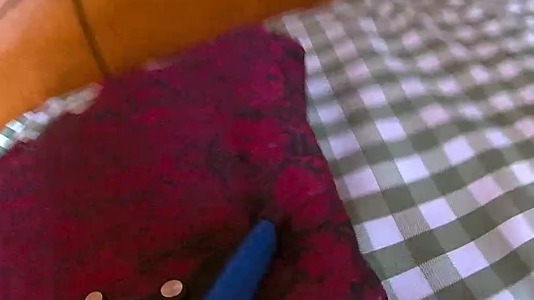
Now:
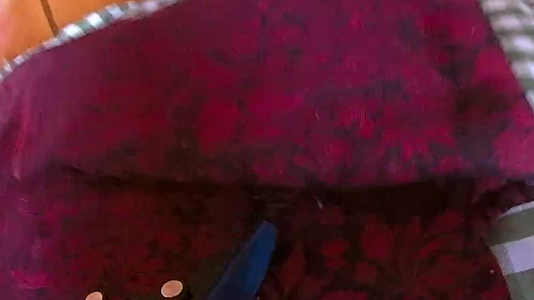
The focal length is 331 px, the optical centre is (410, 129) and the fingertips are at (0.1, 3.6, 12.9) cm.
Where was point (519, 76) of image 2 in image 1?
[359, 152]
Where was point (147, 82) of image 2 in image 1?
[26, 233]
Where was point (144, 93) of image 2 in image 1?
[26, 245]
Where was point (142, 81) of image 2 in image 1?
[22, 232]
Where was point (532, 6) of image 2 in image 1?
[390, 39]
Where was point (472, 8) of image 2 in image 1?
[281, 106]
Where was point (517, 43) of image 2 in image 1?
[365, 98]
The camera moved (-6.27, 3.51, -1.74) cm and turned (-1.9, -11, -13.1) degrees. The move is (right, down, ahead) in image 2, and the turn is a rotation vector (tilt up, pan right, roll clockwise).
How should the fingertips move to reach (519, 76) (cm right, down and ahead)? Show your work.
In image 1: (359, 152)
Lens distortion: small
With the camera's turn undone = (359, 152) rotated by (1.9, 11, 13.1) degrees = (420, 136)
Disparity in x = 420 − 519 = -99 px
Pixels from centre = 420 − 410 = 10 px
Depth = (focal length × move right − pixels from centre × move ahead) ÷ disparity = (331 × (-6.27) − 10 × (-1.74)) ÷ (-99) = (-2075.37 − (-17.4)) ÷ (-99) = -2057.97 ÷ (-99) = 20.8 cm
Right of the camera ≈ 7.2 cm
Down from the camera ≈ -3.5 cm
From the fingertips = (right, down, depth) − fingertips = (7.2, -3.5, 20.8) − (0.1, 3.6, 12.9) = (7.1, -7.1, 7.9) cm
Would the fingertips close on that exact spot? no
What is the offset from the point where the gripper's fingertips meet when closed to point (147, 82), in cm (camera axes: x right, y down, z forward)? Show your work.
In image 1: (26, 233)
Lens distortion: too large to triangulate
Depth by eye ≈ 14.3 cm
Right of the camera ≈ -15.0 cm
Down from the camera ≈ -2.7 cm
From the fingertips = (right, down, depth) − fingertips = (-15.0, -2.7, 14.3) − (0.1, 3.6, 12.9) = (-15.1, -6.3, 1.4) cm
Would the fingertips close on that exact spot? no
